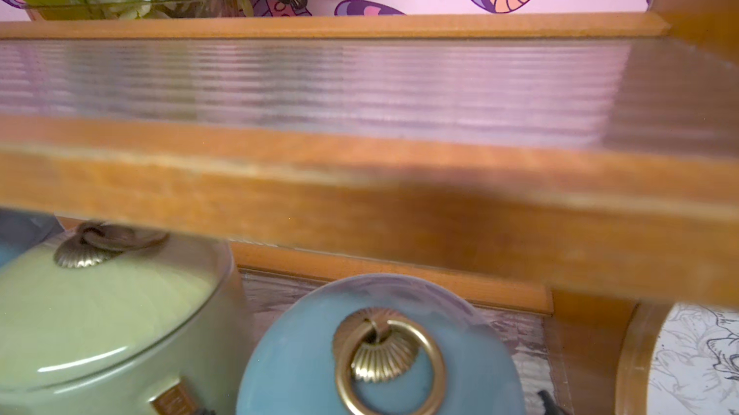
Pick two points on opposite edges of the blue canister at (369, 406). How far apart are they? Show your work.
Physical size ≈ 7.6 cm
Edge pixels: (237, 406), (524, 406)
Size in the image = 524 - 237 = 287 px
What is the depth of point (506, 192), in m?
0.039
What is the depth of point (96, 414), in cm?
9.9
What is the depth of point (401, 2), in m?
0.413
